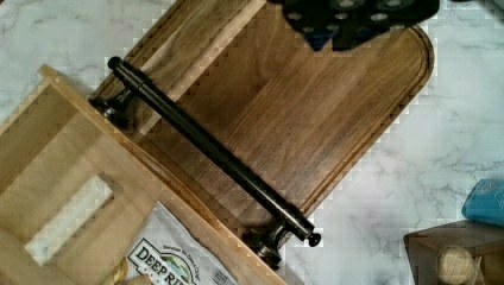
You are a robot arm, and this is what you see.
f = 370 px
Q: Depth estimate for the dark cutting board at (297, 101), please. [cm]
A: The camera is separated from the dark cutting board at (297, 101) by 46.4 cm.
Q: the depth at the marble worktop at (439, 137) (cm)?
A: Along the camera's viewing axis, the marble worktop at (439, 137) is 46.5 cm out.
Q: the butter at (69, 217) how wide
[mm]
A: The real-world width of the butter at (69, 217) is close to 29 mm.
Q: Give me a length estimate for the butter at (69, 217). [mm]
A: The estimated length of the butter at (69, 217) is 117 mm.
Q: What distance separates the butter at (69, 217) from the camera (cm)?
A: Measured from the camera, the butter at (69, 217) is 42.2 cm away.
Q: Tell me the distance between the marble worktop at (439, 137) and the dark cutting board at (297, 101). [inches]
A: Measured point to point, the marble worktop at (439, 137) and the dark cutting board at (297, 101) are 7.3 in apart.
